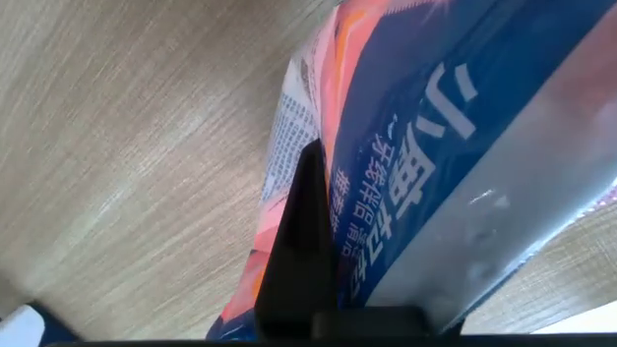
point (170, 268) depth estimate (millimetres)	255
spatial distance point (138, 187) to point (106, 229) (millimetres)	54
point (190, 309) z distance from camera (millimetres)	265
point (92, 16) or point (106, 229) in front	point (92, 16)
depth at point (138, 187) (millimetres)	234
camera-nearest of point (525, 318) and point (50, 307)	point (525, 318)
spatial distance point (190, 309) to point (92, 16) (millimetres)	226
